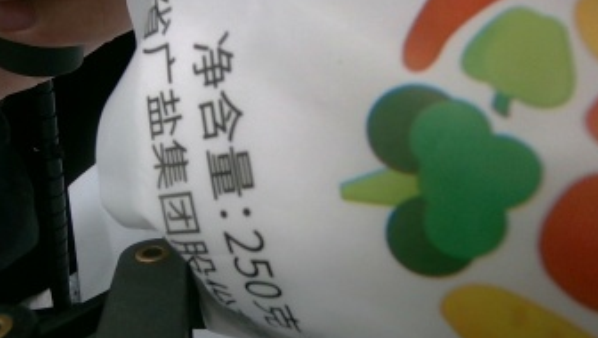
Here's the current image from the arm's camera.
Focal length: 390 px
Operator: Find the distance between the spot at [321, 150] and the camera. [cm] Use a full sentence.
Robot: In camera coordinates, the spot at [321, 150] has a depth of 6.1 cm.
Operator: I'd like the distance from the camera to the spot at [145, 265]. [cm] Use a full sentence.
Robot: The spot at [145, 265] sits 8.2 cm from the camera.
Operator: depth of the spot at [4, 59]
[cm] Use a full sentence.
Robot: The spot at [4, 59] has a depth from the camera of 12.6 cm.
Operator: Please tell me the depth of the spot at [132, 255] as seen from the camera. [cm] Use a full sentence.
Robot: The z-distance from the camera to the spot at [132, 255] is 8.5 cm.
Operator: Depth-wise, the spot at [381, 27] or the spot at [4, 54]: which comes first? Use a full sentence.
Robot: Looking at the spot at [381, 27] and the spot at [4, 54], what sits nearer the lens is the spot at [381, 27].
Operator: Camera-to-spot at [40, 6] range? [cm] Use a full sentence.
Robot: The estimated depth of the spot at [40, 6] from the camera is 11.6 cm.
